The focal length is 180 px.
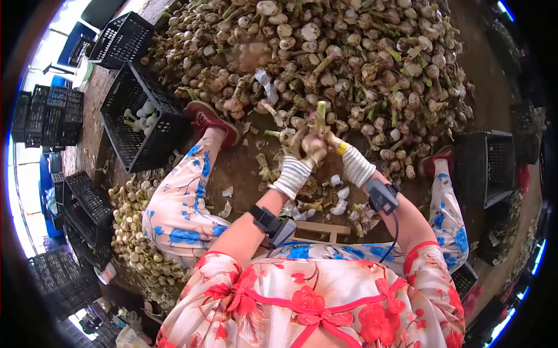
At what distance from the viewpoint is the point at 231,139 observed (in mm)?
625

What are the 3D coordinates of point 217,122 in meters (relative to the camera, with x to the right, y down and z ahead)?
(-0.209, -0.145, 0.543)

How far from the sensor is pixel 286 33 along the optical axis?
43.1 cm

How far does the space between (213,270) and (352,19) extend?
0.707 metres

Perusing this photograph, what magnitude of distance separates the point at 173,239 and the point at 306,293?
28.2 centimetres

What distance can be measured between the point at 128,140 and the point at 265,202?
72.3cm

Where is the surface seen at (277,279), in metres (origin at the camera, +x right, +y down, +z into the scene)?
(-0.005, 0.142, 0.194)

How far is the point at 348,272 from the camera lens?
0.206 meters

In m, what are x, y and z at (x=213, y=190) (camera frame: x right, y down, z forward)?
(-0.266, 0.090, 0.660)

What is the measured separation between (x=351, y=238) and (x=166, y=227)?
1.943ft

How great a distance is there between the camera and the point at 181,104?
2.140 feet

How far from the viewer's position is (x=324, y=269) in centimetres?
21.8

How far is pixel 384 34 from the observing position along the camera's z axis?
366 millimetres

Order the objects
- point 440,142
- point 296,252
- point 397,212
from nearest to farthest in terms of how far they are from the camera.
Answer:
1. point 397,212
2. point 296,252
3. point 440,142

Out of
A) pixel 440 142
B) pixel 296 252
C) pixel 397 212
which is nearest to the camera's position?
pixel 397 212

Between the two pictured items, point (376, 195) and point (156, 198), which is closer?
point (376, 195)

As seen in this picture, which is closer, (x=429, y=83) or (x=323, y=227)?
(x=429, y=83)

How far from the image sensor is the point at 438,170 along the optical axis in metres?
0.437

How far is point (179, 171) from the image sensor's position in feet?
1.358

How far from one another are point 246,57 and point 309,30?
248mm

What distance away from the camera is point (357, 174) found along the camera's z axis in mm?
343

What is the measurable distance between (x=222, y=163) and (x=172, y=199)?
1.046ft

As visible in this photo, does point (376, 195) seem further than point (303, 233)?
No
